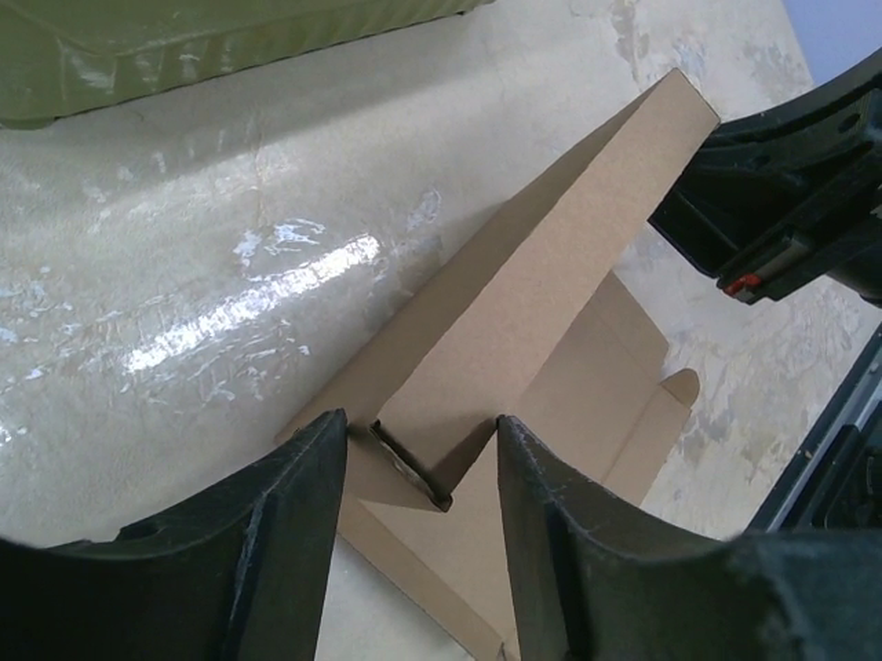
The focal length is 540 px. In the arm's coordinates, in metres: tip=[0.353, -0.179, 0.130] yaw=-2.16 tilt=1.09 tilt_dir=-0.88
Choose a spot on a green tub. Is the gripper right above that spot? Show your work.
Green tub: pixel (75, 55)
Going straight down, the gripper lands at: (420, 423)
Offset right in the picture ≈ -0.095 m
Offset up in the picture ≈ 0.112 m
Picture right, in the arm's axes = (cos(yaw), sin(yaw)) = (cos(-2.16), sin(-2.16)) = (-0.556, -0.831)
Picture up, in the arm's axes = (-sin(yaw), cos(yaw)) = (0.831, -0.556)
Move = offset right × picture right + offset up × picture up = -0.095 × (-0.556, -0.831) + 0.112 × (0.831, -0.556) = (0.146, 0.017) m
Target = tip + move = (0.353, -0.179) + (0.146, 0.017) = (0.499, -0.162) m
Length of the move = √(0.146² + 0.017²) = 0.147 m
Lined up (within 0.02 m)? 0.147 ≥ 0.02, so no
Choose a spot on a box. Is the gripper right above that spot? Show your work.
Box: pixel (525, 329)
Going straight down, the gripper lands at: (420, 423)
Offset right in the picture ≈ 0.033 m
Offset up in the picture ≈ 0.028 m
Picture right, in the arm's axes = (cos(yaw), sin(yaw)) = (cos(-2.16), sin(-2.16)) = (-0.556, -0.831)
Picture up, in the arm's axes = (-sin(yaw), cos(yaw)) = (0.831, -0.556)
Move = offset right × picture right + offset up × picture up = 0.033 × (-0.556, -0.831) + 0.028 × (0.831, -0.556) = (0.005, -0.043) m
Target = tip + move = (0.353, -0.179) + (0.005, -0.043) = (0.358, -0.222) m
Length of the move = √(0.005² + (-0.043)²) = 0.043 m
Lined up (within 0.02 m)? 0.043 ≥ 0.02, so no
